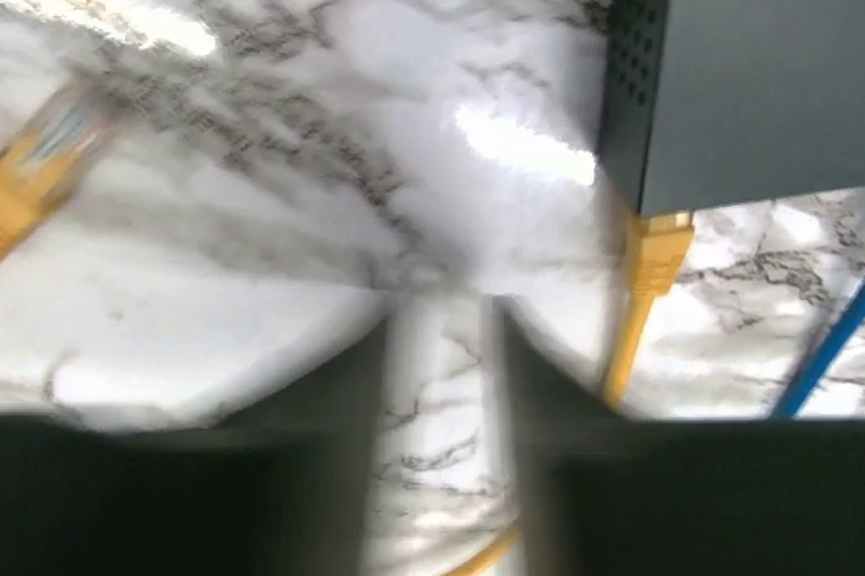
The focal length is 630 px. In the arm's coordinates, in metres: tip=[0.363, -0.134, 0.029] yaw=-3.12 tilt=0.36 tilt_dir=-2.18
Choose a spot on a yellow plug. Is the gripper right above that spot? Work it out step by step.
Yellow plug: pixel (28, 180)
Going straight down, the gripper lands at: (435, 281)
Offset right in the picture ≈ -0.078 m
Offset up in the picture ≈ 0.040 m
Picture right, in the arm's axes = (cos(yaw), sin(yaw)) = (cos(-3.12), sin(-3.12)) = (-1.000, -0.022)
Picture up, in the arm's axes = (-sin(yaw), cos(yaw)) = (0.022, -1.000)
Move = offset right * picture right + offset up * picture up = -0.078 * (-1.000, -0.022) + 0.040 * (0.022, -1.000) = (0.079, -0.038) m
New position = tip + move = (0.363, -0.134) + (0.079, -0.038) = (0.442, -0.172) m
Distance to move = sqrt(0.079^2 + (-0.038)^2) = 0.088 m
Lined up (within 0.02 m)? 0.088 >= 0.02, so no
